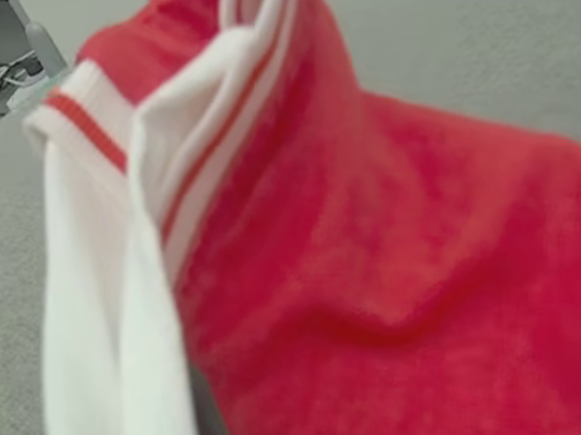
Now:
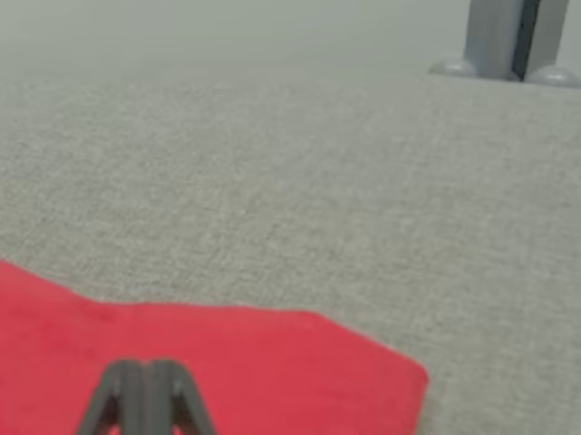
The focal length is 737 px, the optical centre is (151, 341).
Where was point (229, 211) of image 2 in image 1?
out of view
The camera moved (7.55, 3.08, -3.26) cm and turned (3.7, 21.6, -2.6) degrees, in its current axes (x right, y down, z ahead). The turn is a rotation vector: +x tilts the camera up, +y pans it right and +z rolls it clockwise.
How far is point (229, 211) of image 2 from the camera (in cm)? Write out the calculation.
In image 1: out of view, so can't triangulate
Estimated depth: about 24.0 cm
